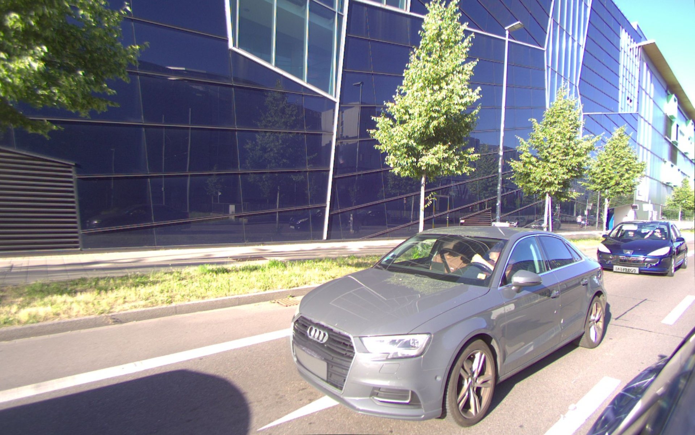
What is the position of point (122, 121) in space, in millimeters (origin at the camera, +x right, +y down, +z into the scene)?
(-5884, -2360, 9607)

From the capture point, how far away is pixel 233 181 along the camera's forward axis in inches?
461

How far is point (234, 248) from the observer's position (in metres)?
11.2

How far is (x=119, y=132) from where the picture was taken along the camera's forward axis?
959 cm

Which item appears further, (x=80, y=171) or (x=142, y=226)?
(x=142, y=226)

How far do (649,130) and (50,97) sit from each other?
64697mm

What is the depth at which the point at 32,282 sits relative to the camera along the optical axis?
6.15 m

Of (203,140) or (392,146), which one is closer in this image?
(392,146)

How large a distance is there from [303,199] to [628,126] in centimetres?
2264

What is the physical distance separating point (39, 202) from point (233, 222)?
484cm

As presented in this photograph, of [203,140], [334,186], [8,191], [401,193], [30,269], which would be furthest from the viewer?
[401,193]

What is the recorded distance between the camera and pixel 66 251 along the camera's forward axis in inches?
350

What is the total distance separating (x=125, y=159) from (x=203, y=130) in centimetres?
233

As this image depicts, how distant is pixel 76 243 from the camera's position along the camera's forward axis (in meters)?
9.13

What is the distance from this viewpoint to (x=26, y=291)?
18.6ft

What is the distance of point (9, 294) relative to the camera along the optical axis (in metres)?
5.56

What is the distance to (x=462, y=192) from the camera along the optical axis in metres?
20.2

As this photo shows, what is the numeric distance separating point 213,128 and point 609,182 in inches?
983

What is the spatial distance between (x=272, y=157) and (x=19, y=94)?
8.20 metres

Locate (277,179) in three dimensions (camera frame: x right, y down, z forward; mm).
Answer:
(-2300, -1153, 12730)

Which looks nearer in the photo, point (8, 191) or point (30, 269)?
point (30, 269)

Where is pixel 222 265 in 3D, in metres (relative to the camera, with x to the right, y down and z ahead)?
(-2.68, 1.11, 8.03)

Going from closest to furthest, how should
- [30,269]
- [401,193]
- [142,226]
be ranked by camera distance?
[30,269] < [142,226] < [401,193]
